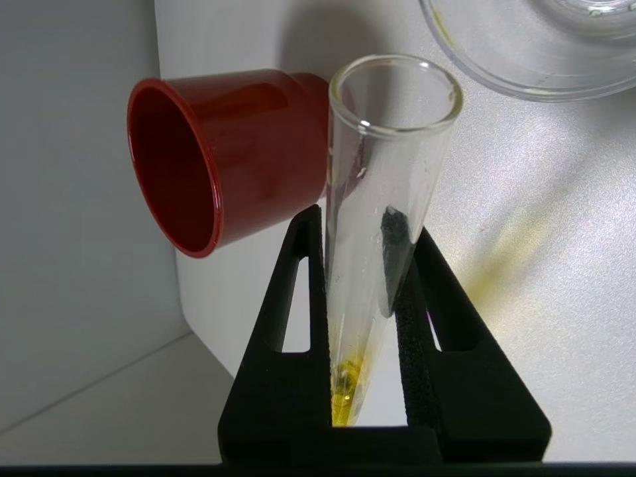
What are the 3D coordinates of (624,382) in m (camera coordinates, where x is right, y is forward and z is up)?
(0.121, 0.166, -0.057)

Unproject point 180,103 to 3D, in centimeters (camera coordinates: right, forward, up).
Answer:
(-5.4, 16.6, 5.3)

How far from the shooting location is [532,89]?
0.119 meters

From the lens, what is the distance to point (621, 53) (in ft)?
0.429

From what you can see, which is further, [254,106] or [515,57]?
[254,106]

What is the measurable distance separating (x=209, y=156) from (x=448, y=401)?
0.128m

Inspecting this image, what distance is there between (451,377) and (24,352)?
463 mm

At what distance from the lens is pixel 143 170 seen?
0.223 meters

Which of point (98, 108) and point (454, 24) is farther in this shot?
point (98, 108)

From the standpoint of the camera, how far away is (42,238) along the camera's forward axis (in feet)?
1.209

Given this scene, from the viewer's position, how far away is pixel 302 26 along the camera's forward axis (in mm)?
229

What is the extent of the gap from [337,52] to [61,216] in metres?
0.290

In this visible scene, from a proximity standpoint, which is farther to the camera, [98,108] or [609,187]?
[98,108]

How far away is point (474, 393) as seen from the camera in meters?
0.071

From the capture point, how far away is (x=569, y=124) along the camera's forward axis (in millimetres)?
151

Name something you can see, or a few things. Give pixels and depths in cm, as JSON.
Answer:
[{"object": "white table", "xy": [595, 332], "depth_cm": 16.8}]

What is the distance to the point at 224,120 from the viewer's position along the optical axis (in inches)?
6.82

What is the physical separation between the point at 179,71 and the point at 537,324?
306mm
